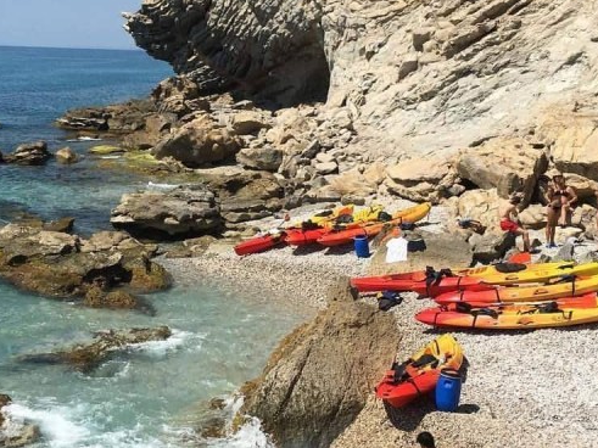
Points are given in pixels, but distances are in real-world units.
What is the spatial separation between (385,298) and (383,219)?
649 centimetres

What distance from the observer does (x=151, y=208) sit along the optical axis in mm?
26025

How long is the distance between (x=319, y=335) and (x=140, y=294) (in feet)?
29.4

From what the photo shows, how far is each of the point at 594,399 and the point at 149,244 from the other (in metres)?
17.2

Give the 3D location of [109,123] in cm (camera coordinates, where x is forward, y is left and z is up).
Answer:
(5642, 1550, 820)

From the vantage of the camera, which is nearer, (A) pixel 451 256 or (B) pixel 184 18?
(A) pixel 451 256

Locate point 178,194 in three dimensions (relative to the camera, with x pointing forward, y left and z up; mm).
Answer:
(27079, 4703, 1163)

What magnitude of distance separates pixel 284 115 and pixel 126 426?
102ft

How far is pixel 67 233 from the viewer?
1026 inches

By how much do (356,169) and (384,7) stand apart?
10252 mm

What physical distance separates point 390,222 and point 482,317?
8.13 meters

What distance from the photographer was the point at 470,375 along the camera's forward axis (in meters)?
13.3

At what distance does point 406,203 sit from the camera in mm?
25391

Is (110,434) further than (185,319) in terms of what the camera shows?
No

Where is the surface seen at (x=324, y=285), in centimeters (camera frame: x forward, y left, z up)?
(2059, -75, -181)

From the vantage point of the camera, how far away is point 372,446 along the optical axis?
11.8m

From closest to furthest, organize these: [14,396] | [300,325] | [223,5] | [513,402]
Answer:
1. [513,402]
2. [14,396]
3. [300,325]
4. [223,5]

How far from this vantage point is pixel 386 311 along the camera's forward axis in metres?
16.9

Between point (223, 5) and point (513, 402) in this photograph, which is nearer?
point (513, 402)

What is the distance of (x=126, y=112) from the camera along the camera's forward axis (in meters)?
59.9

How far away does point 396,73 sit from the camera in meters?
32.9

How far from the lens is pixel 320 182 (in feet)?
97.6

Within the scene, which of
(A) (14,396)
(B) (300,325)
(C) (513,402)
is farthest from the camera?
(B) (300,325)
